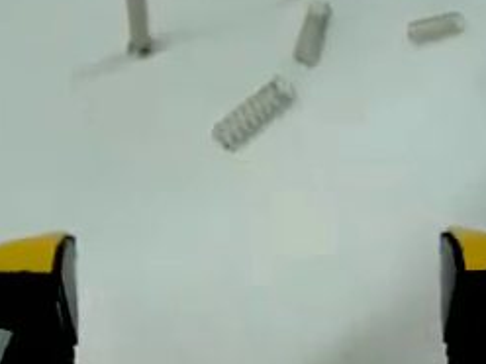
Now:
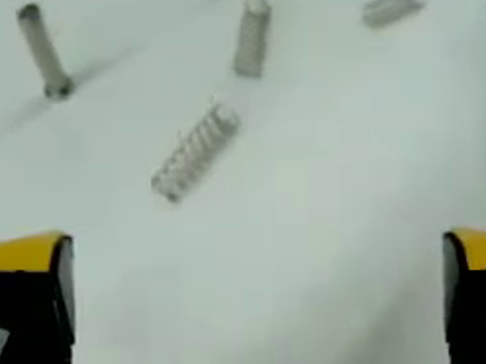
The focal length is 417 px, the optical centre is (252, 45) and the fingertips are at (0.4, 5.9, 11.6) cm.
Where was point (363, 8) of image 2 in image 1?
[410, 25]
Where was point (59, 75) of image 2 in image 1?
[144, 36]
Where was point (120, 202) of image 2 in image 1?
[184, 145]
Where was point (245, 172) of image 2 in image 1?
[294, 138]
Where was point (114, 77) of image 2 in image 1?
[190, 48]
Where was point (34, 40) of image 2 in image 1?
out of view
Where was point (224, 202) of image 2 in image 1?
[273, 158]
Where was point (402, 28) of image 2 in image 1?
[442, 47]
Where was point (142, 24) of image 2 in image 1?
[219, 9]
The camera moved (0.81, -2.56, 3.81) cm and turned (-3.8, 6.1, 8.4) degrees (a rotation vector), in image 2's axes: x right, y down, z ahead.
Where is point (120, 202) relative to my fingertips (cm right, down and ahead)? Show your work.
Match in image 1: (184, 145)
Lens distortion: too large to triangulate
Depth ≈ 17.0 cm
Right of the camera ≈ -5.9 cm
Down from the camera ≈ 7.0 cm
From the fingertips = (right, down, depth) - fingertips = (-5.9, 7.0, 17.0) - (0.4, 5.9, 11.6) = (-6.3, 1.1, 5.4) cm
Would closing now pinch that exact spot? no
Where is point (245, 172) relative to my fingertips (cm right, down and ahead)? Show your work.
Match in image 1: (294, 138)
Lens distortion: small
Corrected for the turn = (294, 138) rotated by (3.8, -6.1, -8.4) degrees = (260, 105)
Disparity in y = 105 - 172 = -67 px
Pixels from centre = 105 - 45 = 60 px
Depth = (focal length * move down - pixels from centre * move ahead) / disparity = (417 * (-2.56) - 60 * 3.81) / (-67) = (-1067.52 - 228.6) / (-67) = -1296.12 / (-67) = 19.3 cm
Right of the camera ≈ -0.3 cm
Down from the camera ≈ 6.1 cm
From the fingertips = (right, down, depth) - fingertips = (-0.3, 6.1, 19.3) - (0.4, 5.9, 11.6) = (-0.7, 0.2, 7.7) cm
Would closing now pinch that exact spot? no
